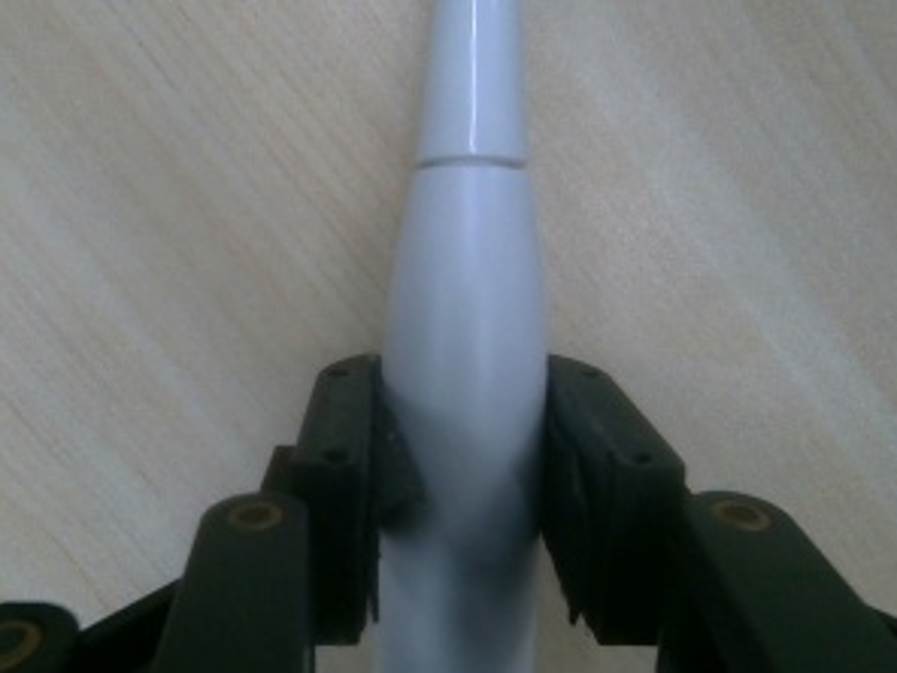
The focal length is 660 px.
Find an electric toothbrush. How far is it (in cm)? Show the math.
Pixel: (462, 319)
Opposite edges: (383, 362), (546, 365)
Apparent span = sqrt((546 - 383)^2 + (365 - 362)^2) = 163 px
Physical span ≈ 2.1 cm
Distance = focal length * physical span / apparent span = 660 * 2.1 / 163 = 8.5 cm
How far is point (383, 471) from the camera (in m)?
0.09
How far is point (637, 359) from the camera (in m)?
0.11
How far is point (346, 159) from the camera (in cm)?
10.8
